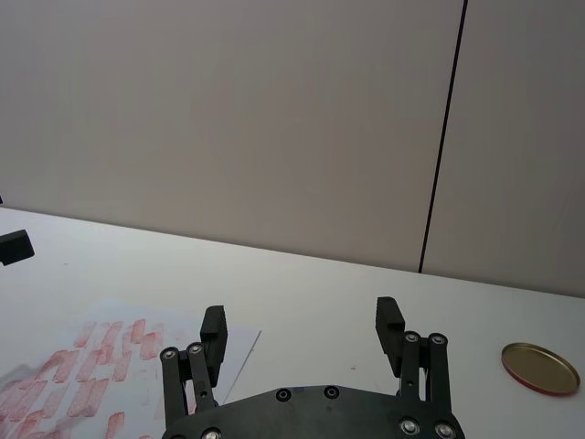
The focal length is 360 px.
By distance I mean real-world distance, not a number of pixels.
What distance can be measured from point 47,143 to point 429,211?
657 millimetres

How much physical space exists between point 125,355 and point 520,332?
0.43m

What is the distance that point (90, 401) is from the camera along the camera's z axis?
12.62 inches

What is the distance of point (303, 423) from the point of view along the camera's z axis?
9.7cm

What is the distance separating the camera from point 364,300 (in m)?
0.46

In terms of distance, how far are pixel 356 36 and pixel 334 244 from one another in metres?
0.28

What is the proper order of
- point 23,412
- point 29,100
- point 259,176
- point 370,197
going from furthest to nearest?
1. point 29,100
2. point 259,176
3. point 370,197
4. point 23,412

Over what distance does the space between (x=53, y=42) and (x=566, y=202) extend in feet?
2.51

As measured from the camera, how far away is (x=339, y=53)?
44.8 cm

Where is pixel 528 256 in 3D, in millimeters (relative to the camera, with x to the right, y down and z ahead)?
(311, 48, 468)

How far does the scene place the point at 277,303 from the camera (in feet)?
1.48

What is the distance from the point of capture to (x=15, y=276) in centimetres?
49.9

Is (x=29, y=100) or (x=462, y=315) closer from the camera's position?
(x=462, y=315)

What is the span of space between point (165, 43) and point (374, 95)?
0.30 m

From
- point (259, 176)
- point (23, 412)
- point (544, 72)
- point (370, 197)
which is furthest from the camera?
point (259, 176)

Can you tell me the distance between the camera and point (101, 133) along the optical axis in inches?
23.64

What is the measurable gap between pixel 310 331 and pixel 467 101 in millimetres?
327

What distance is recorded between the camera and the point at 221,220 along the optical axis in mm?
593

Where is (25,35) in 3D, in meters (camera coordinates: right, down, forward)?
(-0.425, -0.295, 0.570)

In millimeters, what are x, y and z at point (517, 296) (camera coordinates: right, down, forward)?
(292, 99, 461)

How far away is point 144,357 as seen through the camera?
0.37 metres

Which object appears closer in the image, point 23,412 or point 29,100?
point 23,412

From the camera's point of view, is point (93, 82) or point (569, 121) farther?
point (93, 82)
